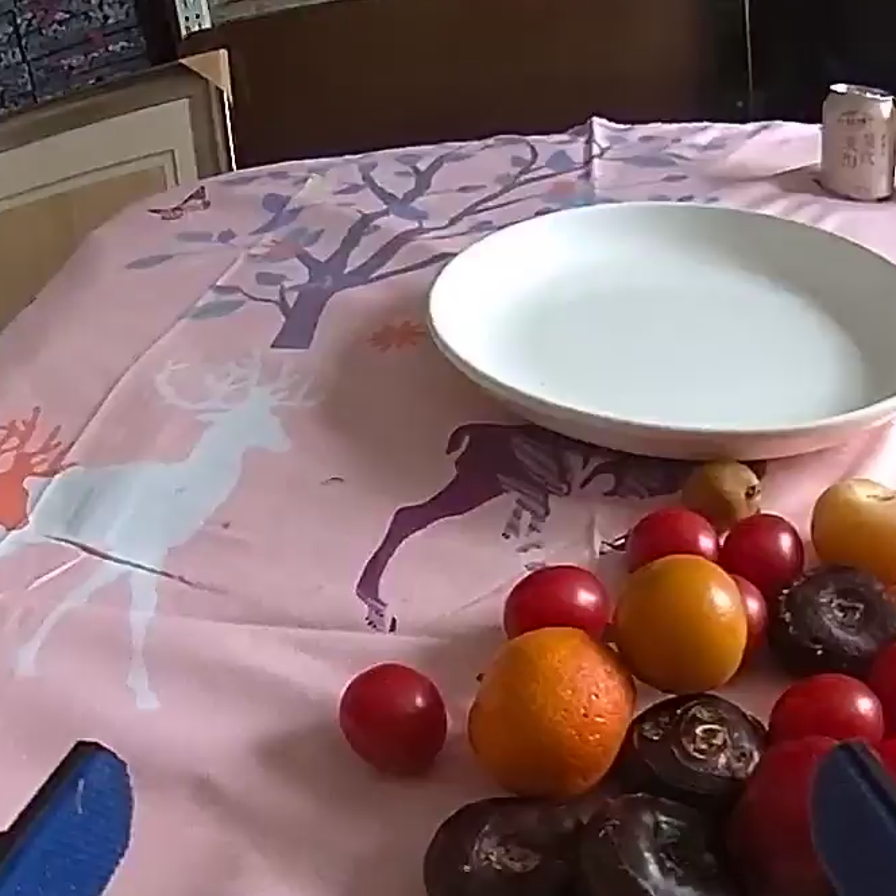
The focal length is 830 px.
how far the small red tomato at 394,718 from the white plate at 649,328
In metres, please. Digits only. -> 0.276
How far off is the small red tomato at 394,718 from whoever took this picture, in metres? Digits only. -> 0.223
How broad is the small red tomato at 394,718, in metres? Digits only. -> 0.031
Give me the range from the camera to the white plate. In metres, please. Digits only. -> 0.421
